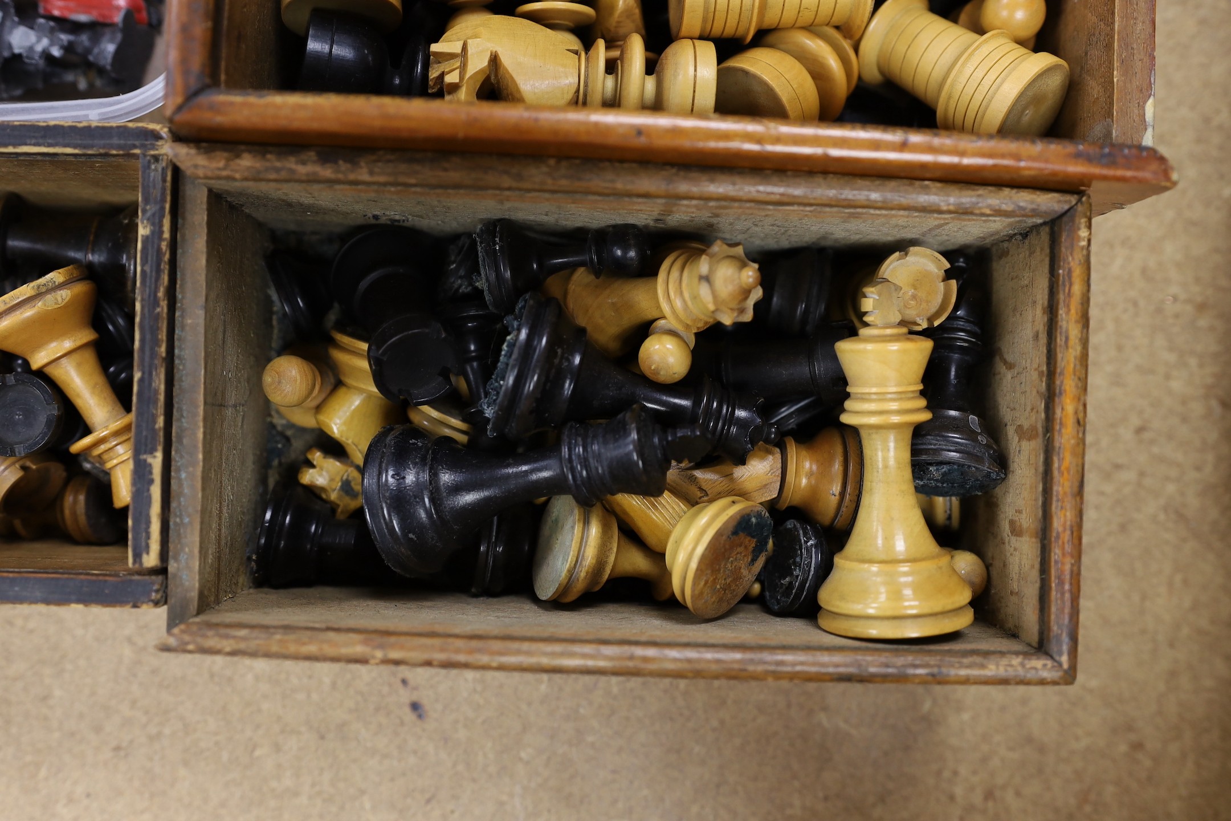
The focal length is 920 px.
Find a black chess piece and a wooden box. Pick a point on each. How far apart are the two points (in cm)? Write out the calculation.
Black chess piece: at (486, 485), depth ~ 21.1 cm
Wooden box: at (660, 202), depth ~ 20.3 cm
Gap across the image ~ 7.4 cm
Depth gap = 21.1 - 20.3 = 0.8 cm
Total distance = sqrt(gap across the image**2 + depth gap**2) = sqrt(7.4**2 + 0.8**2) = 7.4 cm
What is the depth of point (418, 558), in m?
0.211
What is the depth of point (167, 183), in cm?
19.7
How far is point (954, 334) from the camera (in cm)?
22.6
